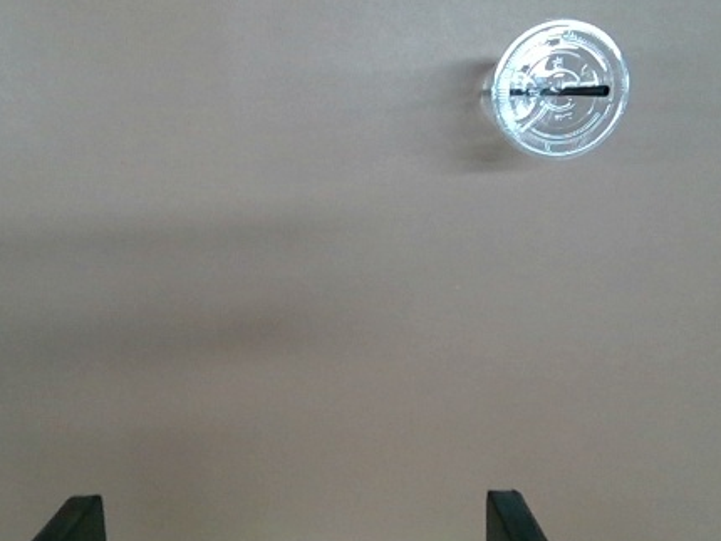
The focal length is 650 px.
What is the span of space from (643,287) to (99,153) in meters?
0.55

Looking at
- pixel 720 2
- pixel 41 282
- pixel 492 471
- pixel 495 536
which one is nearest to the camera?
pixel 495 536

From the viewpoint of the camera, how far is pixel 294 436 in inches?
26.96

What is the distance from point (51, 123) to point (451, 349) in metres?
0.45

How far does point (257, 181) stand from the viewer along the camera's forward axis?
2.034 feet

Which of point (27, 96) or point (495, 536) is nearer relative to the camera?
point (495, 536)

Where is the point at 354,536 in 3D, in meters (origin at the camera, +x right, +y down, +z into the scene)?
(-0.007, 0.294, 0.715)

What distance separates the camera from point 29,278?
0.64m

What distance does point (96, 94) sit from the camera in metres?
0.60

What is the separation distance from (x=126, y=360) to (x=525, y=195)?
17.12 inches

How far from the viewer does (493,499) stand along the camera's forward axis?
14.3 centimetres

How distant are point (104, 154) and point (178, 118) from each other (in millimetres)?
81

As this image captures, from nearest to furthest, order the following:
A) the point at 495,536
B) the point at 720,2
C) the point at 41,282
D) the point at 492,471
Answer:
1. the point at 495,536
2. the point at 720,2
3. the point at 41,282
4. the point at 492,471

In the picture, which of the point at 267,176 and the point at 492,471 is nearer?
the point at 267,176

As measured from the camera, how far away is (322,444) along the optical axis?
0.69 metres

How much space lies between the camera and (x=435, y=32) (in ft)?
1.93

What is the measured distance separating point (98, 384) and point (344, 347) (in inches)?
10.33

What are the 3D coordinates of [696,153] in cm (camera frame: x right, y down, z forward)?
(31.5, -11.0, 61.5)

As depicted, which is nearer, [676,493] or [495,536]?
[495,536]

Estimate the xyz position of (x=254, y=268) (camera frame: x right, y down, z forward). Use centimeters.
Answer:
(-10.6, -0.2, 64.1)

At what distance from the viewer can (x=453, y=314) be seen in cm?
65.2

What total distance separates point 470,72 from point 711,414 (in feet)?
1.42

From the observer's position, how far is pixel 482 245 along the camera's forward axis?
636 millimetres
